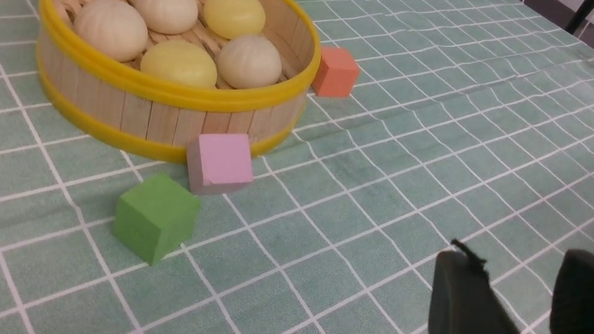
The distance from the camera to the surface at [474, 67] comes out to 69.0 cm.
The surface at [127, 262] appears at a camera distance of 33.4 cm.
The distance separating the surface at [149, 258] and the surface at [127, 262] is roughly 1.3 cm.
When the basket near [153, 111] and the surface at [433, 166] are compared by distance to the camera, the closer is the basket near [153, 111].
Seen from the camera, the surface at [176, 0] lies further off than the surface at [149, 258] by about 12.1 cm.
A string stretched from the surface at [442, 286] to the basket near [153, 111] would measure 30.2 cm.
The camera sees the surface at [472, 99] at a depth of 62.8 cm.
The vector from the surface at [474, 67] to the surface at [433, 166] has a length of 24.6 cm.
